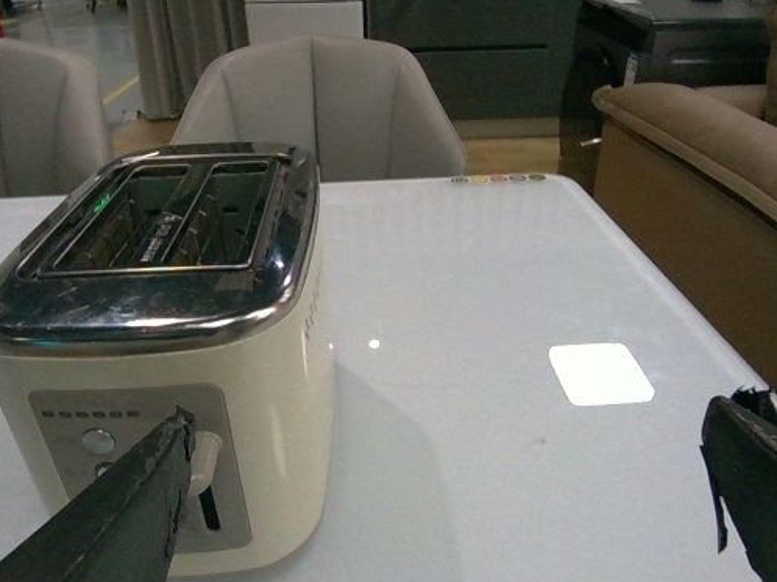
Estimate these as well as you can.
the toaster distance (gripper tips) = 19.5 centimetres
